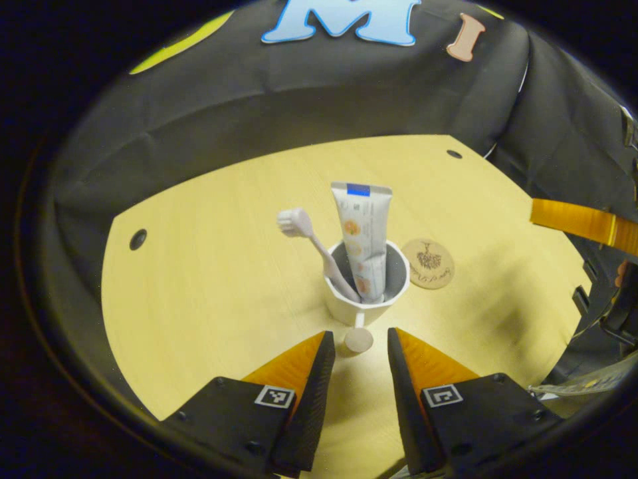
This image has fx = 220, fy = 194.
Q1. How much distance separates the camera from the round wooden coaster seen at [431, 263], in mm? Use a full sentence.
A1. Measured from the camera, the round wooden coaster seen at [431, 263] is 294 millimeters away.

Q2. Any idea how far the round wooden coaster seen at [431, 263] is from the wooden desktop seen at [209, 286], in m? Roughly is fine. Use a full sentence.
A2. The Euclidean distance from the round wooden coaster seen at [431, 263] to the wooden desktop seen at [209, 286] measures 0.35 meters.

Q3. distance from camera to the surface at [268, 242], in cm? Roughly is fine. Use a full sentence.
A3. The camera sees the surface at [268, 242] at a depth of 32 centimeters.

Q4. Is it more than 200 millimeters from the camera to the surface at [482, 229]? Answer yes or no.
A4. yes

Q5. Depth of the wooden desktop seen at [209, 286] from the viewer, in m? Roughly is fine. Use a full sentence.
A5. The distance between the lens and the wooden desktop seen at [209, 286] is 0.28 meters.

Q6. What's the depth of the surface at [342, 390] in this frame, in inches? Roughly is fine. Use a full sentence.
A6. The surface at [342, 390] appears at a camera distance of 8 inches.

